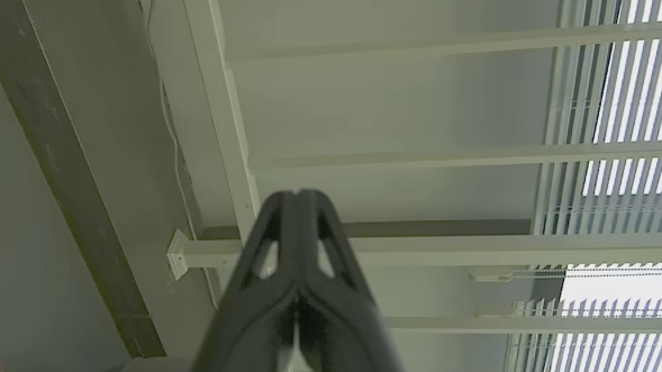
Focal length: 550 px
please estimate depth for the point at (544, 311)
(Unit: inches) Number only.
44.8
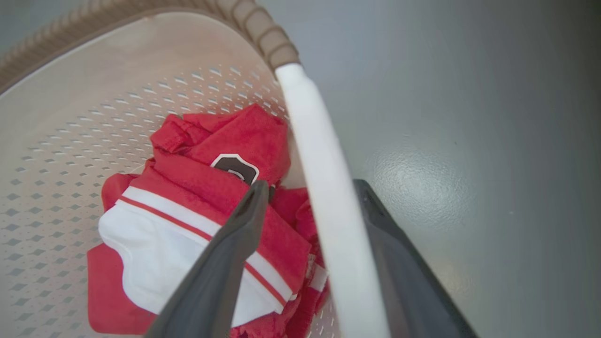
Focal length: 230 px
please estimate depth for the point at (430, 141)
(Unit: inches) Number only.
6.8
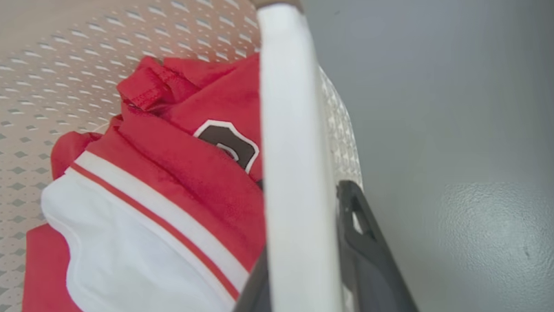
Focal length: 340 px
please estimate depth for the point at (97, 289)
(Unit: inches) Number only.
6.8
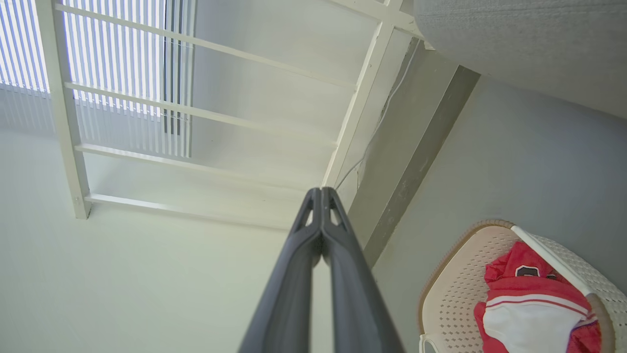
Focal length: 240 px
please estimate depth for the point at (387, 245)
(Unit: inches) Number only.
32.8
